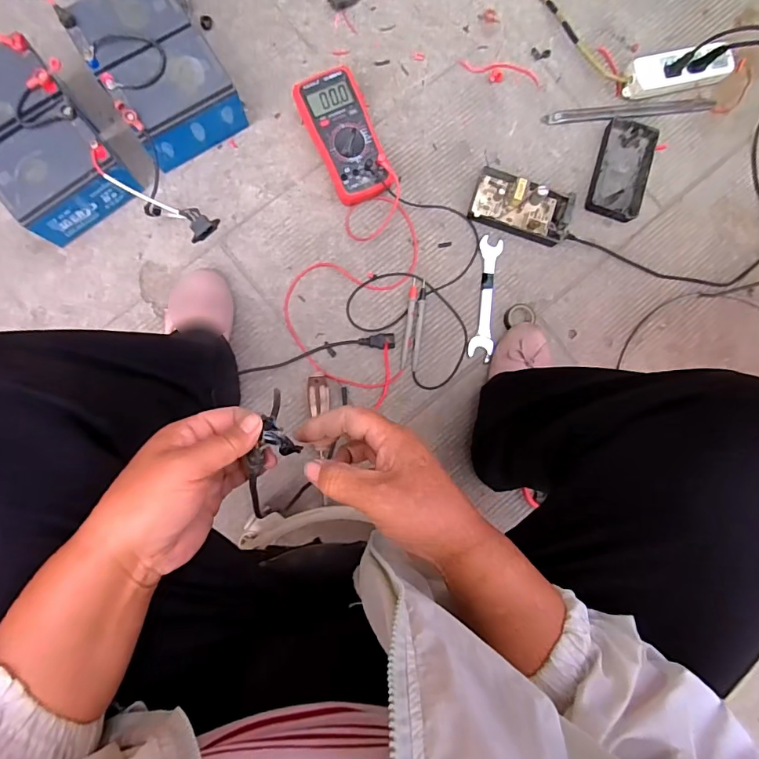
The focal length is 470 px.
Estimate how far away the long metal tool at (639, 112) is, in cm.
75.9
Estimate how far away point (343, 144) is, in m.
0.679
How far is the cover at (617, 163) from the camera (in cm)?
74.4
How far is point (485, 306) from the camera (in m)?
0.723
